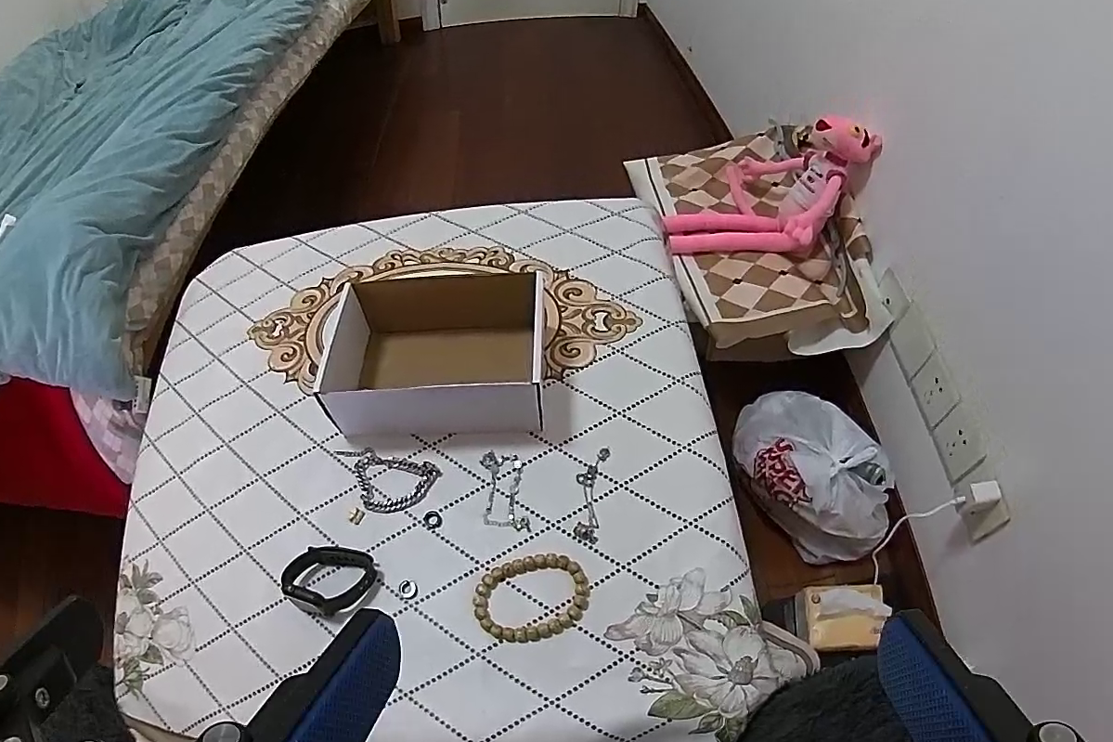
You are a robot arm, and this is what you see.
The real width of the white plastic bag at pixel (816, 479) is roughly 7.9 inches.
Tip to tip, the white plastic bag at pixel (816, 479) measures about 12.5 inches.
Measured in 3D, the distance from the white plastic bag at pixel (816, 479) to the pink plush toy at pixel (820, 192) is 18.5 inches.
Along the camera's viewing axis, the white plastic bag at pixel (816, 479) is 30.9 inches out.
